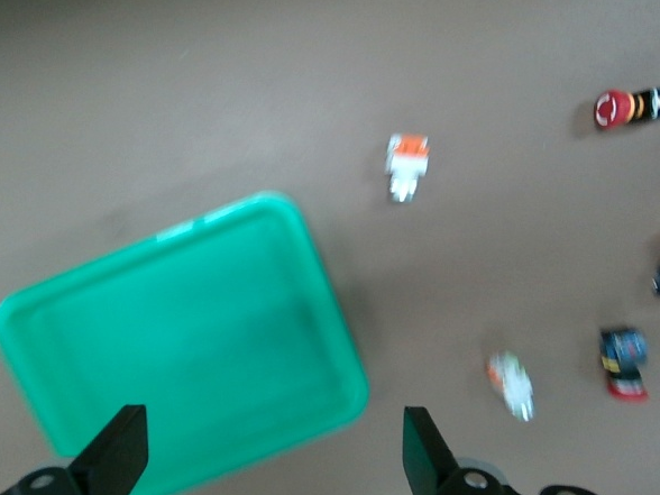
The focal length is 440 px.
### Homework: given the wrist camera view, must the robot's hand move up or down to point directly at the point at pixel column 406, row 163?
Shift up.

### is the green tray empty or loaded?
The green tray is empty.

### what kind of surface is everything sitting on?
It's all on a plain grey-brown surface.

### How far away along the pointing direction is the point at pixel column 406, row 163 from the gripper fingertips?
The point at pixel column 406, row 163 is 29.8 cm ahead.

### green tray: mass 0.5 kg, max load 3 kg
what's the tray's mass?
The tray's mass is 0.5 kg.

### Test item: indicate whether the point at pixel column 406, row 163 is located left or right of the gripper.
Right, as far as I can tell.

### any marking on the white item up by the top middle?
Yes, it has an orange patch at one end.

